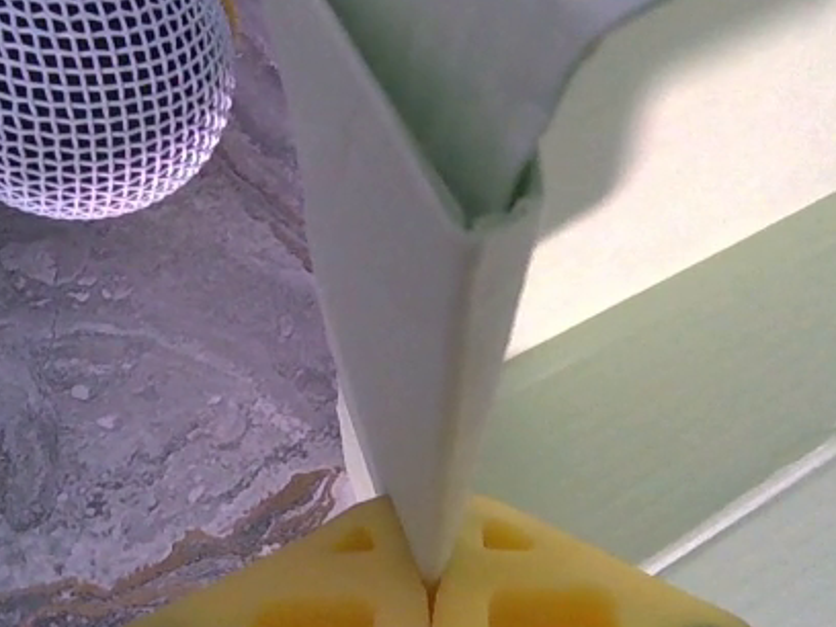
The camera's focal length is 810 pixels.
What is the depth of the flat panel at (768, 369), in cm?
14.3
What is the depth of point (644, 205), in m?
0.134
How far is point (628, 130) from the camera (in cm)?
12.1
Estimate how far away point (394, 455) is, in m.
0.077
